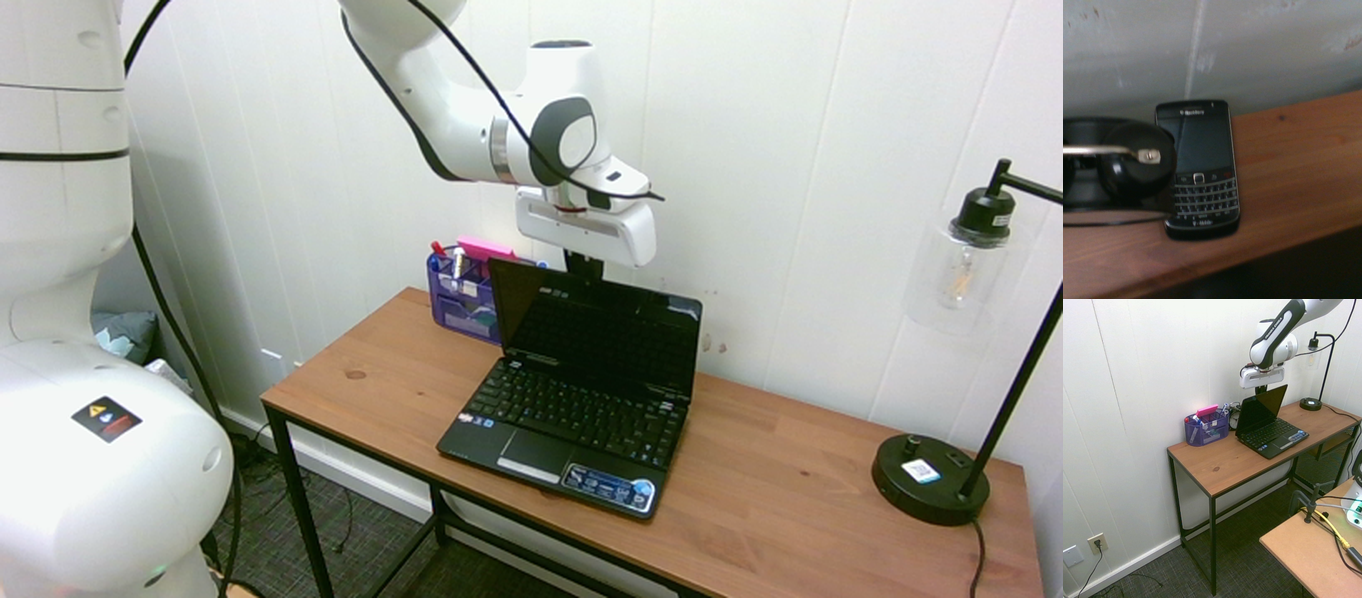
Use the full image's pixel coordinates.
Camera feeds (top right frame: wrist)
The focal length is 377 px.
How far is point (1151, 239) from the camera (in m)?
0.317
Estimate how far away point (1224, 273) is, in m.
0.310
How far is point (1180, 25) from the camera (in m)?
0.226
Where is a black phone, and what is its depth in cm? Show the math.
Pixel: (1199, 168)
Edges: (1192, 101), (1203, 232)
Size in the image = √((1203 - 1192)² + (232 - 101)²) = 131 px
True size ≈ 11.1 cm
Depth = focal length · true size / size in the image = 377 · 11.1 / 131 = 31.9 cm
